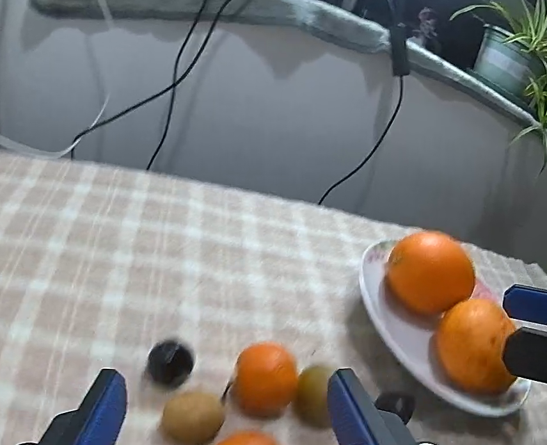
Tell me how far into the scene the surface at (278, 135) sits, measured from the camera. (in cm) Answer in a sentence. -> Seen from the camera, the surface at (278, 135) lies at a depth of 51.7 centimetres.
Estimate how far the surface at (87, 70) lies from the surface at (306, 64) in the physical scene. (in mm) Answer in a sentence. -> In the real scene, the surface at (306, 64) and the surface at (87, 70) are separated by 267 millimetres, point to point.
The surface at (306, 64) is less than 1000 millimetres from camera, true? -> yes
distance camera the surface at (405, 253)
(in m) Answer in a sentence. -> The camera is separated from the surface at (405, 253) by 0.285 metres.
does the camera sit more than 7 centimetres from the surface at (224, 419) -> yes
